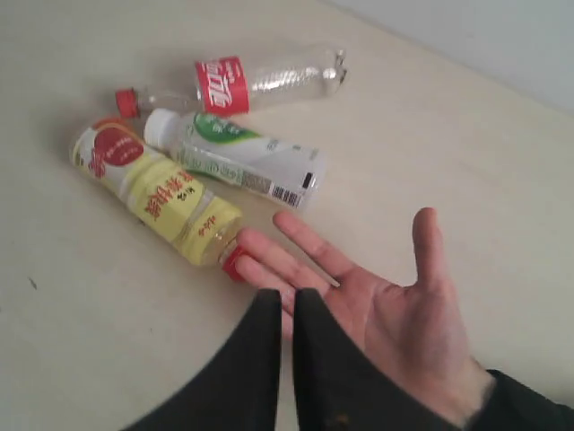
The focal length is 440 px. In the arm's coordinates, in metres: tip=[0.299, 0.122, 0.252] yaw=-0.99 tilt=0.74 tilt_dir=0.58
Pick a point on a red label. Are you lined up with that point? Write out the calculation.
Red label: at (243, 83)
Where the gripper would land if it went straight down: (278, 359)
Error right in the picture ≈ -0.039 m
Error up in the picture ≈ 0.255 m
Picture right, in the arm's axes = (cos(yaw), sin(yaw)) = (cos(-0.99), sin(-0.99)) = (0.549, -0.836)
Picture up, in the arm's axes = (-sin(yaw), cos(yaw)) = (0.836, 0.549)
Move = error right × picture right + error up × picture up = -0.039 × (0.549, -0.836) + 0.255 × (0.836, 0.549) = (0.192, 0.173) m
New position = tip + move = (0.299, 0.122) + (0.192, 0.173) = (0.491, 0.295) m
Distance to move = √(0.192² + 0.173²) = 0.258 m
Lined up (within 0.02 m)? 0.258 ≥ 0.02, so no
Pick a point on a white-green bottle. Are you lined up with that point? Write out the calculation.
White-green bottle: at (238, 153)
Where the gripper would land if it went straight down: (278, 359)
Error right in the picture ≈ -0.040 m
Error up in the picture ≈ 0.171 m
Picture right, in the arm's axes = (cos(yaw), sin(yaw)) = (cos(-0.99), sin(-0.99)) = (0.549, -0.836)
Picture up, in the arm's axes = (-sin(yaw), cos(yaw)) = (0.836, 0.549)
Move = error right × picture right + error up × picture up = -0.040 × (0.549, -0.836) + 0.171 × (0.836, 0.549) = (0.121, 0.127) m
New position = tip + move = (0.299, 0.122) + (0.121, 0.127) = (0.420, 0.249) m
Distance to move = √(0.121² + 0.127²) = 0.175 m
Lined up (within 0.02 m)? 0.175 ≥ 0.02, so no
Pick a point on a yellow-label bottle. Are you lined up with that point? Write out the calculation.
Yellow-label bottle: at (157, 202)
Where the gripper would land if it went straight down: (278, 359)
Error right in the picture ≈ -0.103 m
Error up in the picture ≈ 0.119 m
Picture right, in the arm's axes = (cos(yaw), sin(yaw)) = (cos(-0.99), sin(-0.99)) = (0.549, -0.836)
Picture up, in the arm's axes = (-sin(yaw), cos(yaw)) = (0.836, 0.549)
Move = error right × picture right + error up × picture up = -0.103 × (0.549, -0.836) + 0.119 × (0.836, 0.549) = (0.043, 0.151) m
New position = tip + move = (0.299, 0.122) + (0.043, 0.151) = (0.342, 0.273) m
Distance to move = √(0.043² + 0.151²) = 0.157 m
Lined up (within 0.02 m)? 0.157 ≥ 0.02, so no
